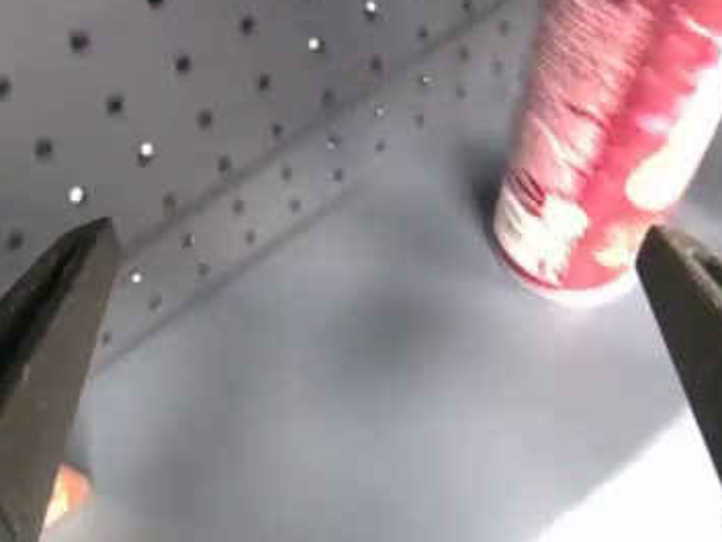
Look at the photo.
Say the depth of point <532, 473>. About 0.248 m
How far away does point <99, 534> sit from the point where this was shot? About 0.244 m
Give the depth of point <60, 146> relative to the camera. About 0.199 m
